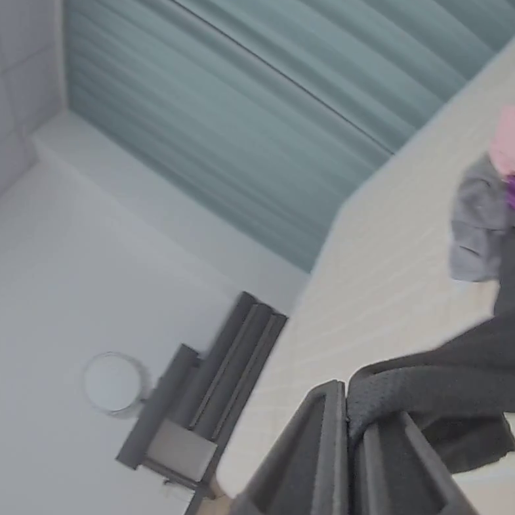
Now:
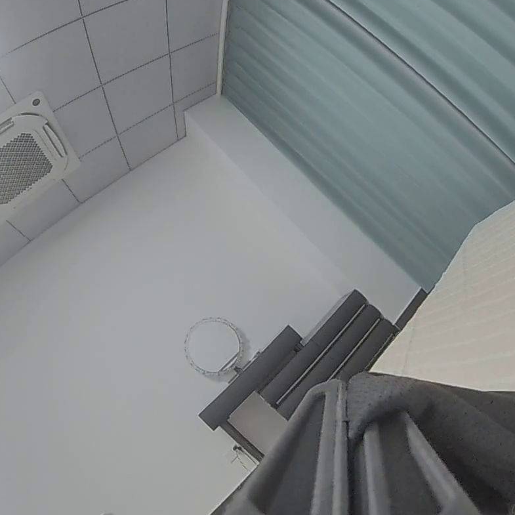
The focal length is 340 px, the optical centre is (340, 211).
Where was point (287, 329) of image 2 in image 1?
[182, 347]
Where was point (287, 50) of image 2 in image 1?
[129, 52]
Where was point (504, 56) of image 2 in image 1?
[347, 30]
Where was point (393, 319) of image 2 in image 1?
[288, 312]
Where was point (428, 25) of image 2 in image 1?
[267, 8]
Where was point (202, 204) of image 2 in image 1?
[66, 233]
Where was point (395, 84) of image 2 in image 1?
[243, 73]
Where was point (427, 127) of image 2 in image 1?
[281, 113]
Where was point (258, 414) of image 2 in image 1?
[176, 442]
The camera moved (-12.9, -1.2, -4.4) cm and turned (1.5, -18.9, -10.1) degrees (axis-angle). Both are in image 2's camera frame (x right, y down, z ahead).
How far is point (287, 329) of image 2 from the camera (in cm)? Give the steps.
Match in image 1: (182, 347)
Lens distortion: too large to triangulate
Estimated depth ~ 264.2 cm
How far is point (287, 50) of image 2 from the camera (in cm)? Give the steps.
Match in image 1: (129, 52)
Lens distortion: too large to triangulate
Estimated depth ~ 240.2 cm
